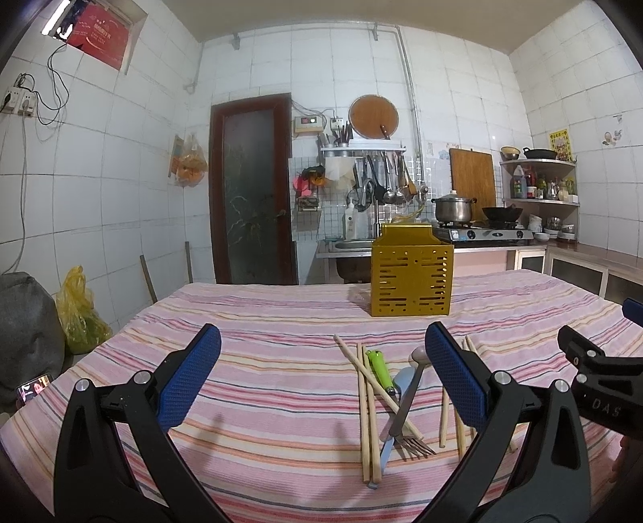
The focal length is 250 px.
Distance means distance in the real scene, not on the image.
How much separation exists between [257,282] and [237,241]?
1.126ft

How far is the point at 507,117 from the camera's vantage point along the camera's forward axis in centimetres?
153.4

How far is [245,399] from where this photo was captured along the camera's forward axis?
0.731ft

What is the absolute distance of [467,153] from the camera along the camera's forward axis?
1596 mm

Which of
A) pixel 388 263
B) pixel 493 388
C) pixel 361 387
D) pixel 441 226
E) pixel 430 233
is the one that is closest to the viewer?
pixel 493 388

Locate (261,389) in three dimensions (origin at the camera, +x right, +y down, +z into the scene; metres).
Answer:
(-0.066, 0.147, 0.240)

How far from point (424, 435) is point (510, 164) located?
2.22 m

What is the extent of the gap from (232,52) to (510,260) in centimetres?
263.8

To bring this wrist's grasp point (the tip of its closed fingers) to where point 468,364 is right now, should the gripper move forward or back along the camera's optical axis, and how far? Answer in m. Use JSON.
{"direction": "back", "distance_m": 0.062}

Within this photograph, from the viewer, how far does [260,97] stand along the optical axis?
1.59m

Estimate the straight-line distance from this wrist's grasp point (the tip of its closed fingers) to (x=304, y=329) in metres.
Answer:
0.28

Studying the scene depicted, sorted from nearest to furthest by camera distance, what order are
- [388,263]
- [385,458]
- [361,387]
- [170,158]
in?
[385,458], [361,387], [388,263], [170,158]

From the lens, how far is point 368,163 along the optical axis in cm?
159.1

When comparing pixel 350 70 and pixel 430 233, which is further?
pixel 350 70

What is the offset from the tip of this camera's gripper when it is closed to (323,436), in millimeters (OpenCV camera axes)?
(2, 123, 45)

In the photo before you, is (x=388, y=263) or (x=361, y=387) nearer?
(x=361, y=387)

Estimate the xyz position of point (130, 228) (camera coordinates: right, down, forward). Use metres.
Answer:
(-1.104, -0.160, 1.118)

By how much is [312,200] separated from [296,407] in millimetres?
1457

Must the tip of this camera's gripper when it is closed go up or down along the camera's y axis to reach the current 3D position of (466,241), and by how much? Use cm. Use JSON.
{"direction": "up", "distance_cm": 11.5}

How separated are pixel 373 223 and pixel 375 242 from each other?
47.88 inches

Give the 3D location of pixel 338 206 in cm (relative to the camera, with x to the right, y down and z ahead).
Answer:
(12.1, -33.9, 169.8)

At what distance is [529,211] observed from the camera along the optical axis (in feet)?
5.19

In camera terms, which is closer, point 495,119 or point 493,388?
point 493,388

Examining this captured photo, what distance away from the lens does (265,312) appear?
1.500ft

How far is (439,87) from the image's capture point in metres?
1.53

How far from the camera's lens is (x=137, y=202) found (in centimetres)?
117.4

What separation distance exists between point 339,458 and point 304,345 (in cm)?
19.9
